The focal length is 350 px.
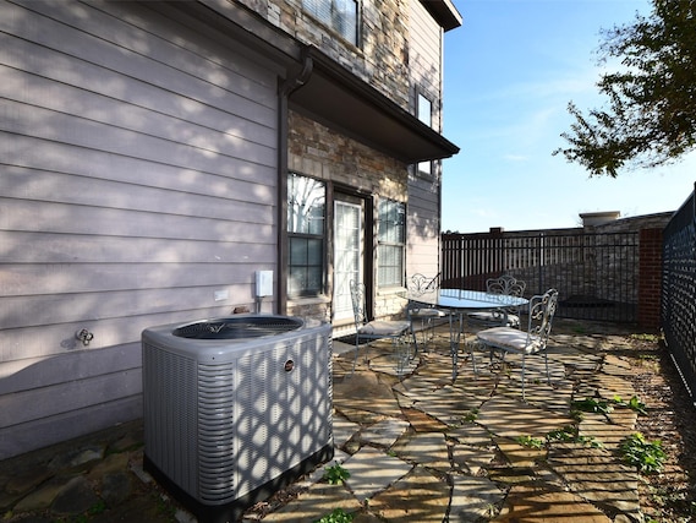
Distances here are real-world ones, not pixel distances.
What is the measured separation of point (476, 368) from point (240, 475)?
296 cm

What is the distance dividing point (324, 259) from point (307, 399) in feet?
9.49

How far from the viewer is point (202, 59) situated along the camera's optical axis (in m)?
2.92

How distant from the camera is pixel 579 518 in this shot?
5.13 ft

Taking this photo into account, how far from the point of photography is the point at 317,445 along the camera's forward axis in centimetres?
193

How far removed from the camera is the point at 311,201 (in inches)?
176

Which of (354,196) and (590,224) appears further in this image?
(590,224)

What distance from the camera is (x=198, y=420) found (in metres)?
1.51

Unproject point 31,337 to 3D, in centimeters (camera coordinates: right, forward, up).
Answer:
(-183, 206, -44)

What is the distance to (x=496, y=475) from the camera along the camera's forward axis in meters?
1.90

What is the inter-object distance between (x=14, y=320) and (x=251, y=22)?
270 cm

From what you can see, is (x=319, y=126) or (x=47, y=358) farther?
(x=319, y=126)

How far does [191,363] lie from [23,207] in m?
1.48

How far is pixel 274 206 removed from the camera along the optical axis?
11.5ft

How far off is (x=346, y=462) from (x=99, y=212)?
220cm

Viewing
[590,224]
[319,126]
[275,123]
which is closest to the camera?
[275,123]

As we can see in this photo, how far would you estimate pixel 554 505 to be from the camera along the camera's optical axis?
1.66 meters

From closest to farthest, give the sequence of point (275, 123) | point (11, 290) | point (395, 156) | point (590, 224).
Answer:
point (11, 290), point (275, 123), point (395, 156), point (590, 224)

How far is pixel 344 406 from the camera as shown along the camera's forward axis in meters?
2.83

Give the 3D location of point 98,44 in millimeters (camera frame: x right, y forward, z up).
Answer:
(-1623, 2322, 1411)

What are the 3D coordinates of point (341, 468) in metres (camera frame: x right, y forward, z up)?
(-0.03, 1.93, -1.13)

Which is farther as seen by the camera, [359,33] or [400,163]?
[400,163]

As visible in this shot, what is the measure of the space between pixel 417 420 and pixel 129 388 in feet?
6.74
